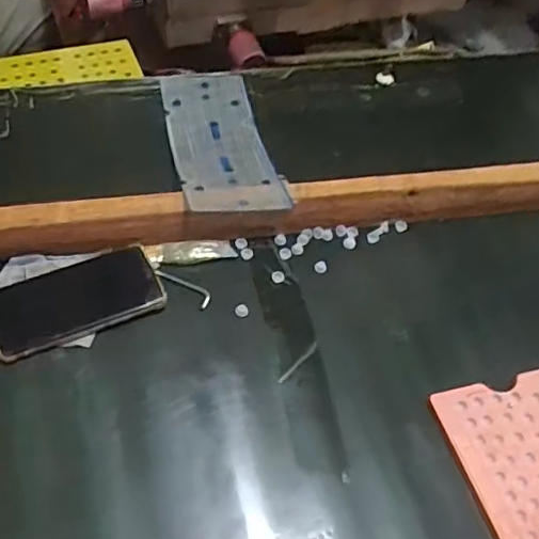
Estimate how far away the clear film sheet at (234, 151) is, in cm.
68.0
